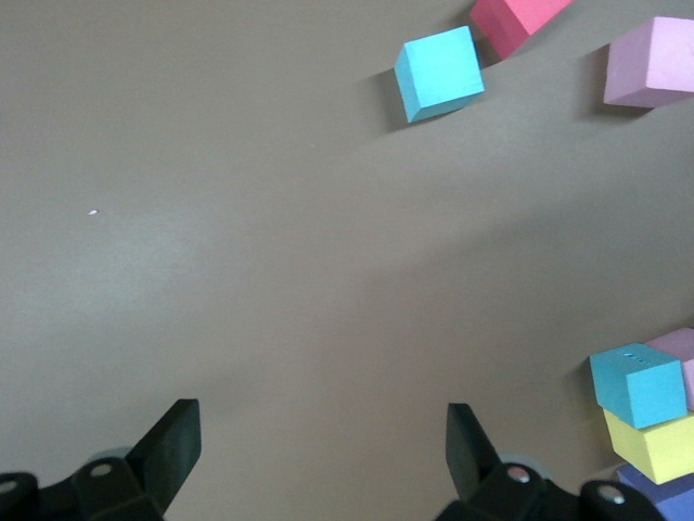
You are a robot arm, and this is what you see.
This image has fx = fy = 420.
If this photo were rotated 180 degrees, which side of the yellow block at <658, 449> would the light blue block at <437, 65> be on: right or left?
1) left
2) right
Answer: 2)
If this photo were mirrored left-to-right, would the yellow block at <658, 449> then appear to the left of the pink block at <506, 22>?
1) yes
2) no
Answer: 1)
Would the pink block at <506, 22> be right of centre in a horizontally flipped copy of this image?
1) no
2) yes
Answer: 1)
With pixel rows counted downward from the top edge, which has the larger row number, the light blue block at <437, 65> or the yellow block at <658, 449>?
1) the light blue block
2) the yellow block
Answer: 2)
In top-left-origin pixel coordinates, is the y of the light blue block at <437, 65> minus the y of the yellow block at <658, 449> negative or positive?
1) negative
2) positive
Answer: 1)
